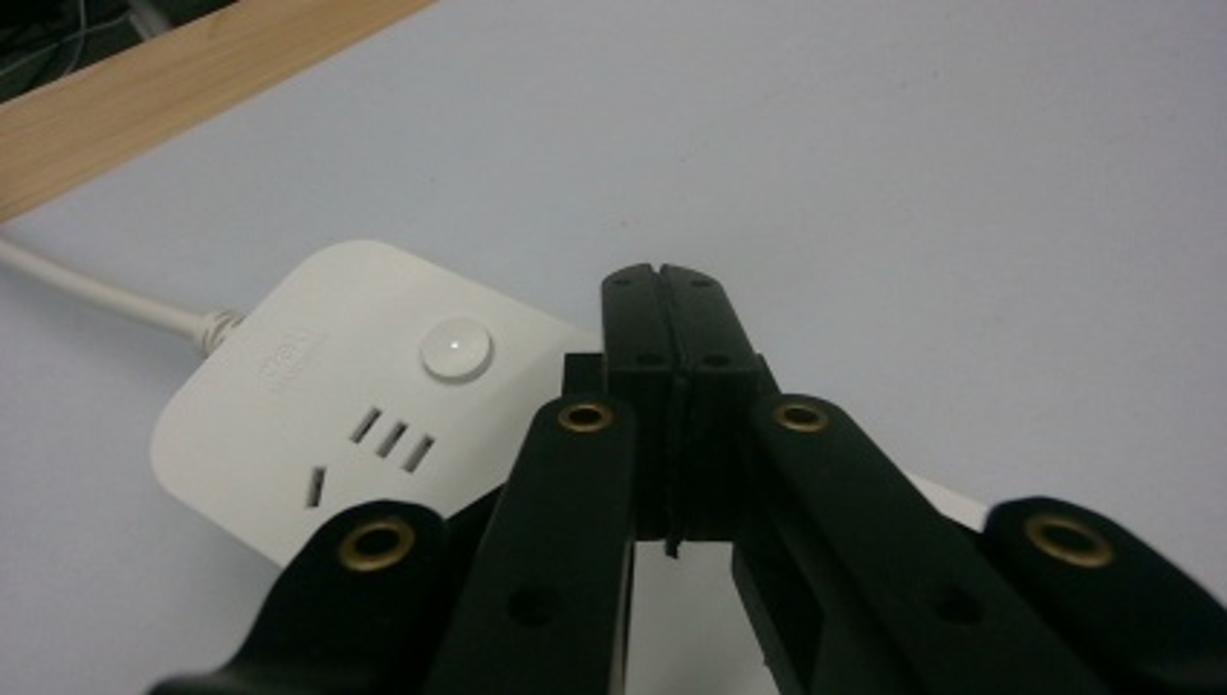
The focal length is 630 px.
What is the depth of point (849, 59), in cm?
22.9
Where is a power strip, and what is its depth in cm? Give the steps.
Position in the image: (363, 398)
Endpoints: (260, 549), (455, 275)
Span in the image = √((455 - 260)² + (549 - 275)²) = 336 px
Actual span ≈ 6.5 cm
Distance from the camera = focal length × actual span / span in the image = 630 × 6.5 / 336 = 12.2 cm
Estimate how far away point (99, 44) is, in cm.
138.9
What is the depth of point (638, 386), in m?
0.084
